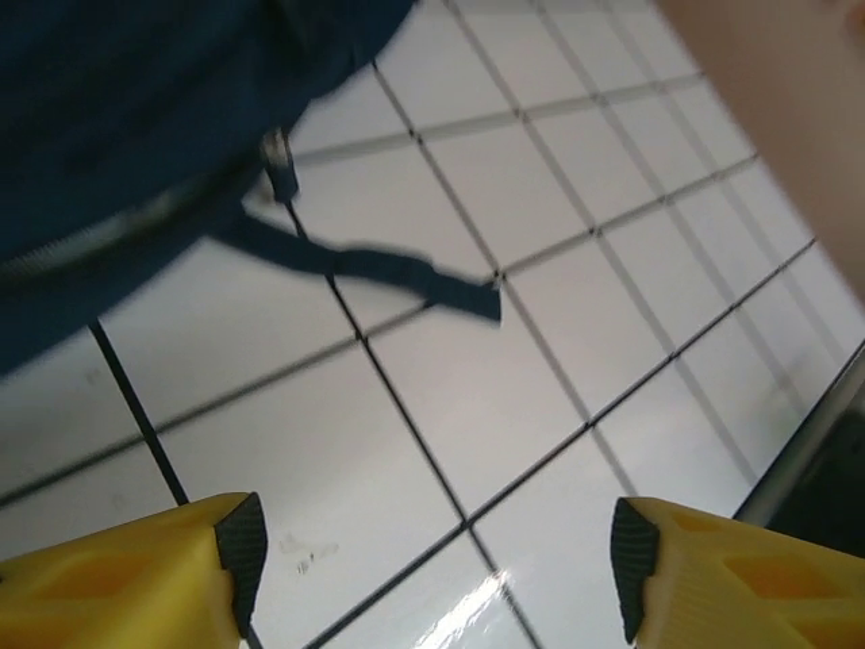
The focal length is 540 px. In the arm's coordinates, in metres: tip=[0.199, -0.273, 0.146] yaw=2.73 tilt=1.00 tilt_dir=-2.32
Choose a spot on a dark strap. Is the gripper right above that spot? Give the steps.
Dark strap: at (379, 267)
Where the gripper would land: (266, 556)
Offset right in the picture ≈ 0.039 m
Offset up in the picture ≈ 0.139 m
Picture right, in the arm's axes = (cos(yaw), sin(yaw)) = (cos(2.73), sin(2.73)) = (-0.916, 0.400)
Picture up, in the arm's axes = (-sin(yaw), cos(yaw)) = (-0.400, -0.916)
Move = offset right × picture right + offset up × picture up = 0.039 × (-0.916, 0.400) + 0.139 × (-0.400, -0.916) = (-0.091, -0.112) m
Target = tip + move = (0.199, -0.273) + (-0.091, -0.112) = (0.108, -0.385) m
Length of the move = √((-0.091)² + (-0.112)²) = 0.144 m
Lined up (within 0.02 m)? 0.144 ≥ 0.02, so no
